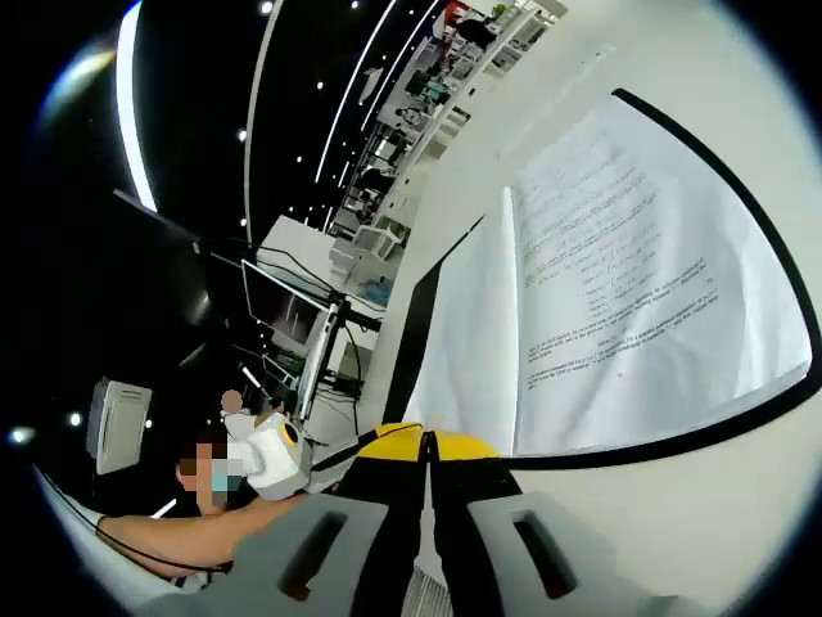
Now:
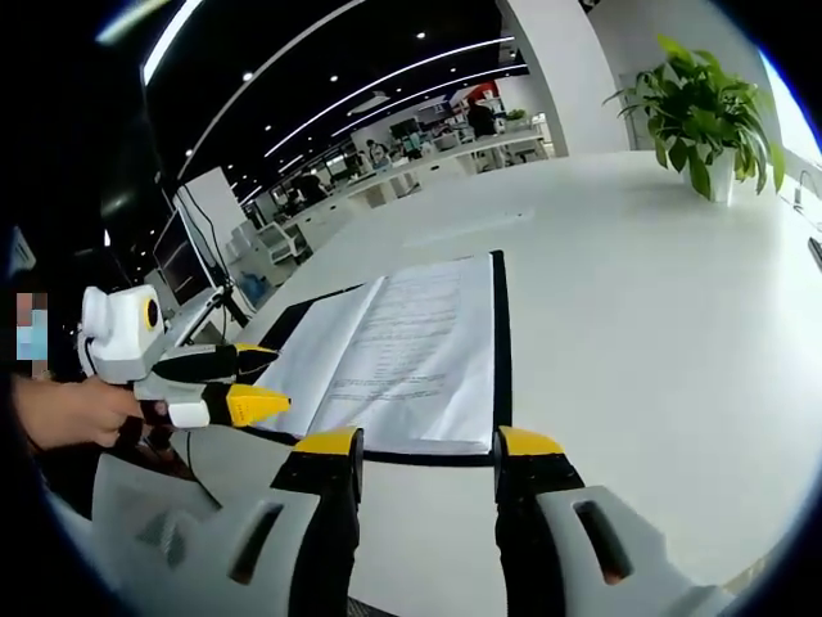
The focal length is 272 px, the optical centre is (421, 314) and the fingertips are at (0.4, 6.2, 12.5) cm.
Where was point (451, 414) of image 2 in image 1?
[757, 325]
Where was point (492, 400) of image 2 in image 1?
[785, 274]
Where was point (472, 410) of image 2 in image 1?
[778, 304]
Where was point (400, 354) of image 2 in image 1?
[609, 262]
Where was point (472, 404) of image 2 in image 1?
[773, 292]
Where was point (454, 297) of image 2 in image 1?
[619, 156]
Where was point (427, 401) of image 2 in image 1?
[705, 320]
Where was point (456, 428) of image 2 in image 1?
[775, 349]
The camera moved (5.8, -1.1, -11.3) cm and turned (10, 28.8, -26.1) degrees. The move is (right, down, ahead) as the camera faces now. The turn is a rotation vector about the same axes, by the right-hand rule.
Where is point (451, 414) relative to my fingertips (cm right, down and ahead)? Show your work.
Match in image 1: (757, 325)
Lens distortion: too large to triangulate
Estimated depth ≈ 20.0 cm
Right of the camera ≈ 2.3 cm
Down from the camera ≈ 7.8 cm
Offset = (right, down, depth) - fingertips = (2.3, 7.8, 20.0) - (0.4, 6.2, 12.5) = (1.9, 1.6, 7.5) cm
Is that point where the fingertips would close? no
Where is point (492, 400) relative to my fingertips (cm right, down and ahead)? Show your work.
Match in image 1: (785, 274)
Lens distortion: too large to triangulate
Estimated depth ≈ 20.4 cm
Right of the camera ≈ 5.6 cm
Down from the camera ≈ 6.9 cm
Offset = (right, down, depth) - fingertips = (5.6, 6.9, 20.4) - (0.4, 6.2, 12.5) = (5.2, 0.7, 7.9) cm
Is that point where the fingertips would close? no
